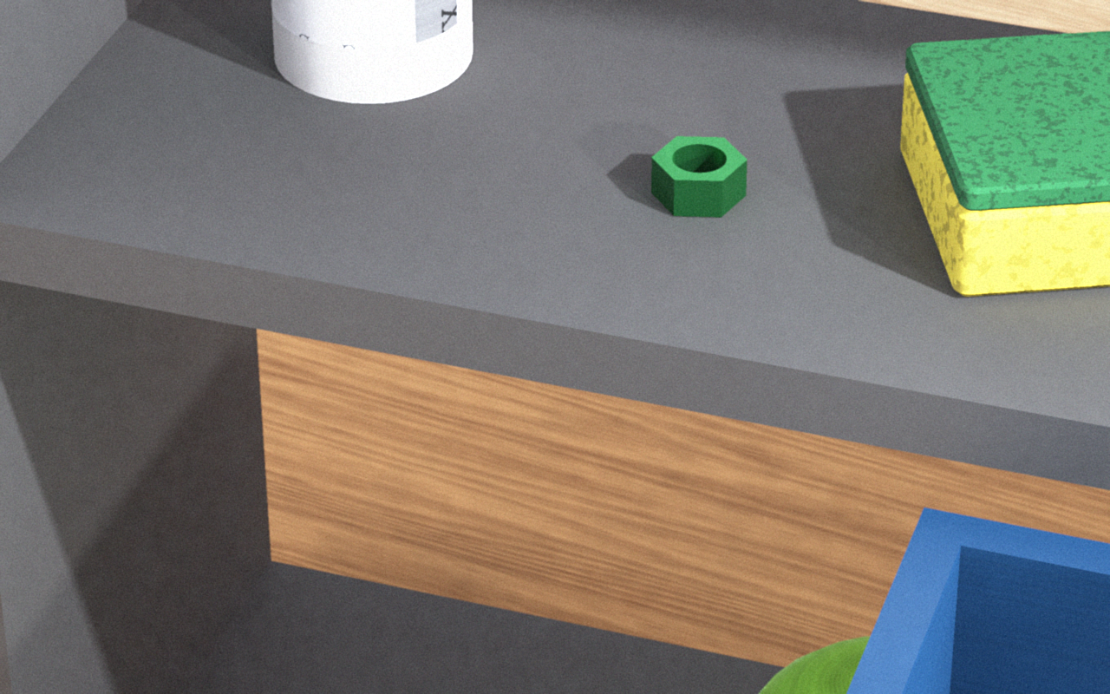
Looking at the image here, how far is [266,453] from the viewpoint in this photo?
1.158m

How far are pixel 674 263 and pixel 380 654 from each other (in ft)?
0.892

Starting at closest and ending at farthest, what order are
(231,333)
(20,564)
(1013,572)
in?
(1013,572) < (20,564) < (231,333)

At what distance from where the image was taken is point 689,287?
0.804 metres

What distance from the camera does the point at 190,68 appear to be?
0.885 meters

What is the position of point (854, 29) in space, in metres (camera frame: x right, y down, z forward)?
(0.075, -0.080, 0.899)

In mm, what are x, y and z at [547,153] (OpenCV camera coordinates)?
(-2, -46, 851)

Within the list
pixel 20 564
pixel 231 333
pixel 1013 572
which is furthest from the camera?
pixel 231 333

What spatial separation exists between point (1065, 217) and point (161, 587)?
1.058 feet

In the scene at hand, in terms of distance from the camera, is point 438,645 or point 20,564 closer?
point 20,564

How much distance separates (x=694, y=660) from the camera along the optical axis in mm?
1045

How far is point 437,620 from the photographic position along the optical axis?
106.1 centimetres

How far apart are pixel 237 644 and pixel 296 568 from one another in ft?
0.127

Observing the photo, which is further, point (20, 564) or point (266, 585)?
point (266, 585)

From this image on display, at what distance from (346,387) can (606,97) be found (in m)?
0.334

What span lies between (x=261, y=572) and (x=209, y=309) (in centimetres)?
26.9

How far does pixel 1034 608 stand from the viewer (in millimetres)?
762

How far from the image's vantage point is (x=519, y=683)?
103.7cm

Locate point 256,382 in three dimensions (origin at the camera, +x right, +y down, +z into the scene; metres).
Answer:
(-0.087, 0.010, 1.045)

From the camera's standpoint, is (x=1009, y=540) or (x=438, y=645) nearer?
(x=1009, y=540)

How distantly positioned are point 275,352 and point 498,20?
1.058ft

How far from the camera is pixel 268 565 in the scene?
3.554 feet

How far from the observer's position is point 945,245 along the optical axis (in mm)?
804
